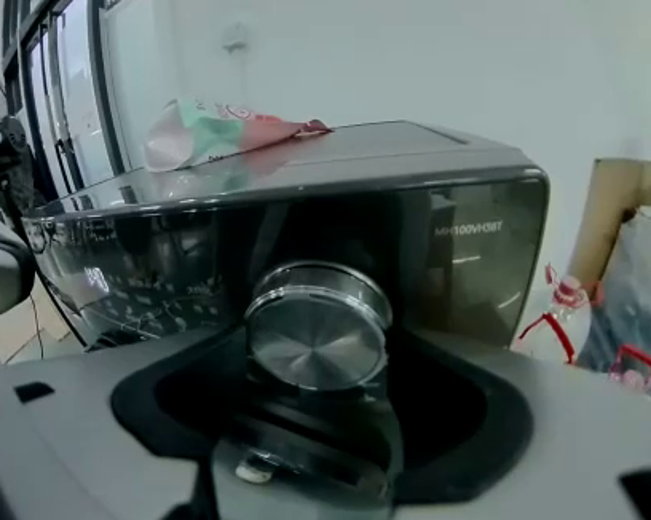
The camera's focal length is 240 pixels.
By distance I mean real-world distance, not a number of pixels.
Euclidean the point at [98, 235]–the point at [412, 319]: 19.1 cm
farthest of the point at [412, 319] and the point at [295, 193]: the point at [412, 319]
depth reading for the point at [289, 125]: 30.1 cm
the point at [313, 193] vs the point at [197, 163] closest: the point at [313, 193]
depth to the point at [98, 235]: 11.9 cm
